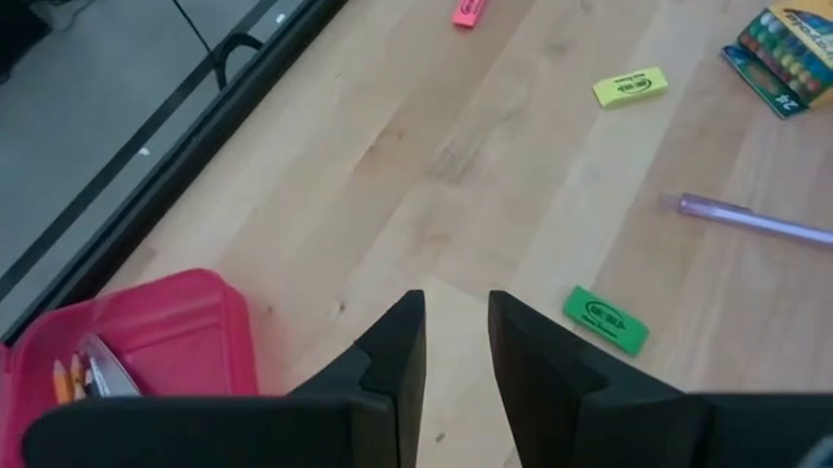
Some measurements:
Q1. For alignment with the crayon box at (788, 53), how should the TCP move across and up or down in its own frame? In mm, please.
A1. Right 243 mm / up 76 mm

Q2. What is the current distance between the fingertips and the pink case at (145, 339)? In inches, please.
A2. 10.7 in

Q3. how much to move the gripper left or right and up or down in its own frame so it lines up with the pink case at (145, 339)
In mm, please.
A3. Left 199 mm / down 109 mm

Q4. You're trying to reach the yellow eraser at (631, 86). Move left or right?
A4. Right

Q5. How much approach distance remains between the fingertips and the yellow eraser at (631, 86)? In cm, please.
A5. 23.5 cm

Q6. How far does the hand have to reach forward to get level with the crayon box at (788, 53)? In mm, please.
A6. 218 mm

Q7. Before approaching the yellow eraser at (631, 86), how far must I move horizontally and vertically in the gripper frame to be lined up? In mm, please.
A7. Right 147 mm / up 55 mm

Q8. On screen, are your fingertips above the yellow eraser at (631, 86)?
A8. No

